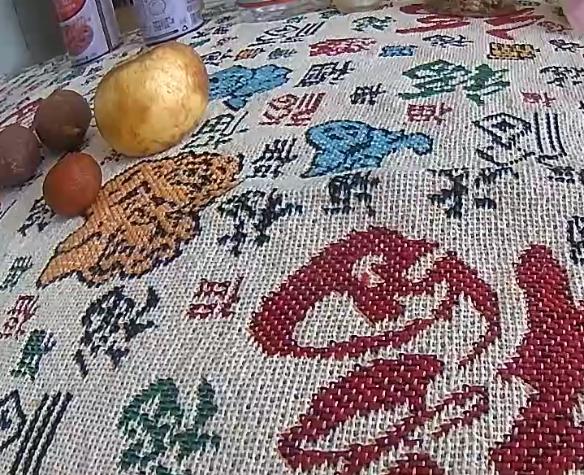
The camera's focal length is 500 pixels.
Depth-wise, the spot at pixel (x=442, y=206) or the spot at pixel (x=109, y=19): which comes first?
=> spot at pixel (x=442, y=206)
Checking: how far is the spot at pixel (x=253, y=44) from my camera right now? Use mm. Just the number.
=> 385
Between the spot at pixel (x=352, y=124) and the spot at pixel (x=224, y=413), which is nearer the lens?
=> spot at pixel (x=224, y=413)
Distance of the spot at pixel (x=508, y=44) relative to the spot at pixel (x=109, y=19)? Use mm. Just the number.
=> 424
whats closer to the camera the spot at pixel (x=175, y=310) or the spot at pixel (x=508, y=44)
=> spot at pixel (x=175, y=310)
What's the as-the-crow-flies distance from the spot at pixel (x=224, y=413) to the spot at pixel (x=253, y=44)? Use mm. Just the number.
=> 326
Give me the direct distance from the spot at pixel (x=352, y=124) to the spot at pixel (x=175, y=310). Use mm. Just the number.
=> 125
